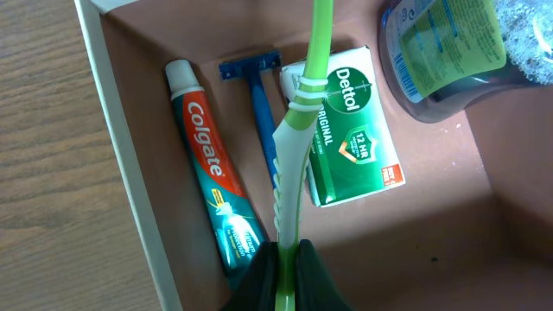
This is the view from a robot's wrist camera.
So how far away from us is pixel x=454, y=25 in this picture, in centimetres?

11.7

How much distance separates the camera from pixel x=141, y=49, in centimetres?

14.3

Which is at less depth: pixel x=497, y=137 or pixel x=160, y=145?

pixel x=160, y=145

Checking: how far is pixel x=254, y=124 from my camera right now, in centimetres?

18.9

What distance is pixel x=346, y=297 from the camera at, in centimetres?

18.4

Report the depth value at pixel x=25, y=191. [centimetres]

18.7

